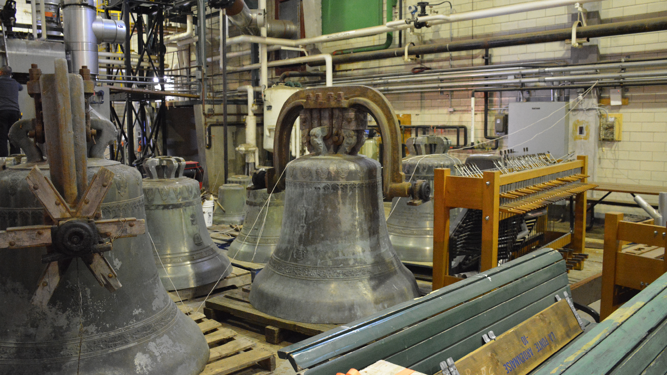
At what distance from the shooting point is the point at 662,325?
217 cm

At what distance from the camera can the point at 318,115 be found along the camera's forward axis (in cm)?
393

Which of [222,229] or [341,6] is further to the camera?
[341,6]

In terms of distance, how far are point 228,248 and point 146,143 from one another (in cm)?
805

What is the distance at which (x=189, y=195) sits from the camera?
4848 millimetres

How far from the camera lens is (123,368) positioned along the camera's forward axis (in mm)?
2621

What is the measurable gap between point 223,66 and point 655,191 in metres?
7.37

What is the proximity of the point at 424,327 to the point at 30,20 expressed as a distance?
1684cm

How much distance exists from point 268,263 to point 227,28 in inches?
354

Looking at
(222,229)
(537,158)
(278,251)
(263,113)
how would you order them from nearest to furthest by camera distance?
(278,251) → (537,158) → (222,229) → (263,113)

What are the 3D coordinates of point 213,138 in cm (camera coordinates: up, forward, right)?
(110, 1174, -270)

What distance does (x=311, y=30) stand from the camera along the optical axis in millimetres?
12117

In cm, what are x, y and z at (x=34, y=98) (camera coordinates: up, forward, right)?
(43, 252, -145)

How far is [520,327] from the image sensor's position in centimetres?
272

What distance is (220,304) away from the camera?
4.26 meters

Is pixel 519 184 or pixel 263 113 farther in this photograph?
pixel 263 113

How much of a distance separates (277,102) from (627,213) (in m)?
6.67

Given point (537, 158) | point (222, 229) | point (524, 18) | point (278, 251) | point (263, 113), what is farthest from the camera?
point (263, 113)

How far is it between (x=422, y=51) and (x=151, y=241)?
716 centimetres

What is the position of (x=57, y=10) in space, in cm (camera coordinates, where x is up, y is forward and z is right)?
(344, 1007, -535)

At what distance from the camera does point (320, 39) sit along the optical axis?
1138 centimetres

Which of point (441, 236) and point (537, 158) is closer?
point (441, 236)

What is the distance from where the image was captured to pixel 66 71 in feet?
7.48
